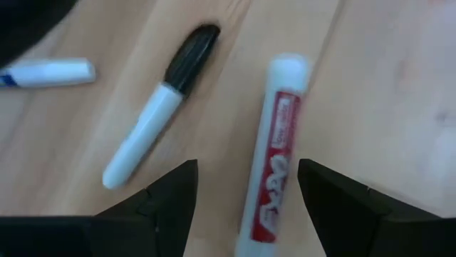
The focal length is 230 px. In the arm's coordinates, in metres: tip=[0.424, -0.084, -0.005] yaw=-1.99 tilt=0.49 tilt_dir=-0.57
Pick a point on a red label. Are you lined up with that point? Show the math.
Red label: at (274, 149)
Where the gripper would land: (250, 171)
Error right in the image ≈ 0.007 m
Error up in the image ≈ 0.009 m
Image right, in the arm's axes = (cos(yaw), sin(yaw)) = (cos(-1.99), sin(-1.99)) = (-0.407, -0.913)
Image up, in the arm's axes = (-sin(yaw), cos(yaw)) = (0.913, -0.407)
Move = error right * image right + error up * image up = 0.007 * (-0.407, -0.913) + 0.009 * (0.913, -0.407) = (0.005, -0.010) m
New position = tip + move = (0.424, -0.084) + (0.005, -0.010) = (0.429, -0.094) m
Length of the move = sqrt(0.005^2 + (-0.010)^2) = 0.011 m
Lined up (within 0.02 m)? 0.011 < 0.02, so yes
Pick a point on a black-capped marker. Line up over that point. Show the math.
Black-capped marker: at (160, 117)
Where the gripper would land: (250, 171)
Error right in the image ≈ -0.041 m
Error up in the image ≈ 0.022 m
Image right, in the arm's axes = (cos(yaw), sin(yaw)) = (cos(-1.99), sin(-1.99)) = (-0.407, -0.913)
Image up, in the arm's axes = (-sin(yaw), cos(yaw)) = (0.913, -0.407)
Move = error right * image right + error up * image up = -0.041 * (-0.407, -0.913) + 0.022 * (0.913, -0.407) = (0.037, 0.028) m
New position = tip + move = (0.424, -0.084) + (0.037, 0.028) = (0.461, -0.056) m
Length of the move = sqrt(0.037^2 + 0.028^2) = 0.046 m
Lined up before the move (within 0.02 m)? 0.046 >= 0.02, so no
